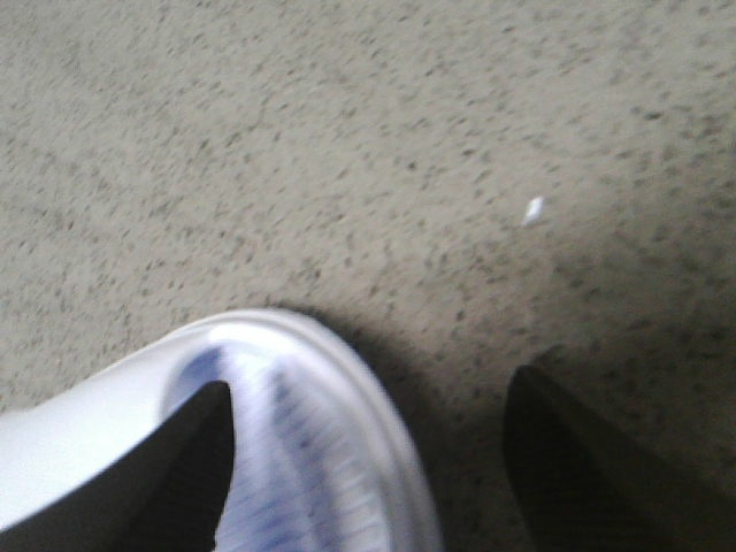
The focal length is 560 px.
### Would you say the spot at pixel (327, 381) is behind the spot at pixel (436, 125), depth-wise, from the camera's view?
no

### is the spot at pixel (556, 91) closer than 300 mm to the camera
yes

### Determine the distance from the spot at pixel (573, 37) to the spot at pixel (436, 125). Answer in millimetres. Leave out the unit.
42

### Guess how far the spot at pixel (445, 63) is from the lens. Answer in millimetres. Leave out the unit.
166

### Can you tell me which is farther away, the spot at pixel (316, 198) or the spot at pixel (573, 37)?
spot at pixel (316, 198)

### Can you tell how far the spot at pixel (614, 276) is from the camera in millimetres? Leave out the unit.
128

